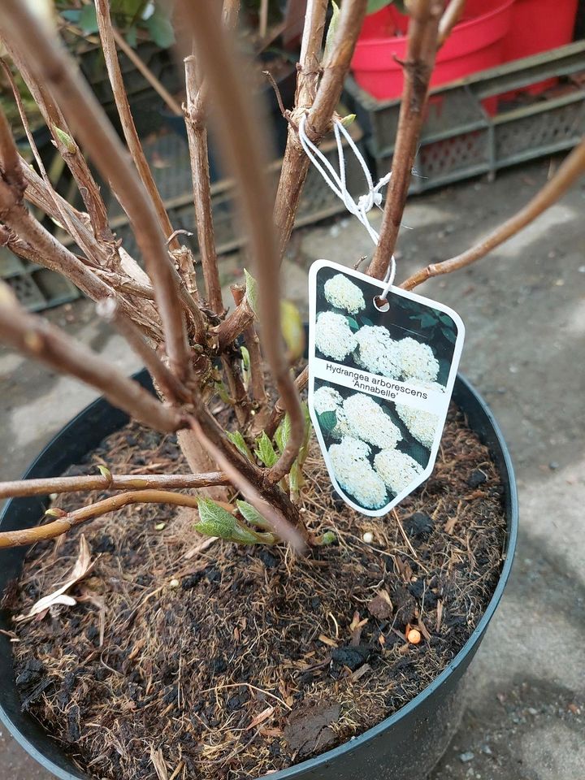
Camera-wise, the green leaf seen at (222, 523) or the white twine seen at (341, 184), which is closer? the white twine
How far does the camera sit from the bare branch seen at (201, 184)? approximately 473 mm
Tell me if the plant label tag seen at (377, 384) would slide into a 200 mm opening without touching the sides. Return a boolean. true
